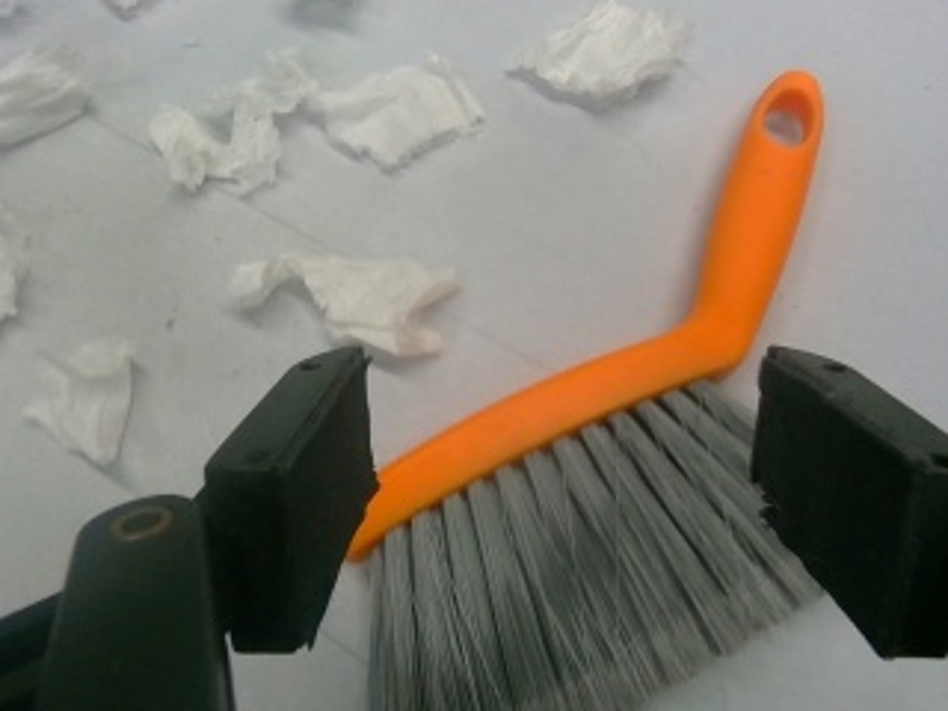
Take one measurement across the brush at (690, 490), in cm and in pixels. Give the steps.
Actual size ≈ 7.9 cm
Opposite edges: (572, 372), (802, 602)
Apparent size = sqrt((802 - 572)^2 + (602 - 372)^2) = 325 px
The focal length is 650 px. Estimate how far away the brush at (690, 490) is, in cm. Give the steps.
Depth = focal length * actual size / apparent size = 650 * 7.9 / 325 = 15.8 cm
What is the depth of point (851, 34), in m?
0.235
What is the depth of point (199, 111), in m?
0.232
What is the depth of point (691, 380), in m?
0.170
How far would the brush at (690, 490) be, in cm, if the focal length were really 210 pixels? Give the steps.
Depth = focal length * actual size / apparent size = 210 * 7.9 / 325 = 5.1 cm
